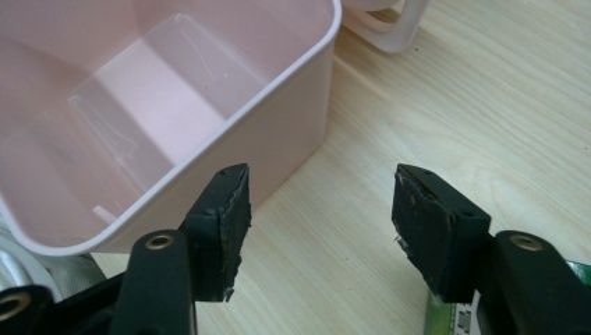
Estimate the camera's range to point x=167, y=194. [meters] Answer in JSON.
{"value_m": 0.113}
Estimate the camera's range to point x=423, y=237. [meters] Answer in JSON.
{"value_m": 0.083}
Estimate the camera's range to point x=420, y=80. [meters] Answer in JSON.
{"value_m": 0.259}
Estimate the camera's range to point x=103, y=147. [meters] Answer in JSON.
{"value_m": 0.261}
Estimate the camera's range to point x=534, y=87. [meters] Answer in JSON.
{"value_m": 0.249}
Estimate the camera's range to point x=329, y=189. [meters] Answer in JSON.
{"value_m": 0.235}
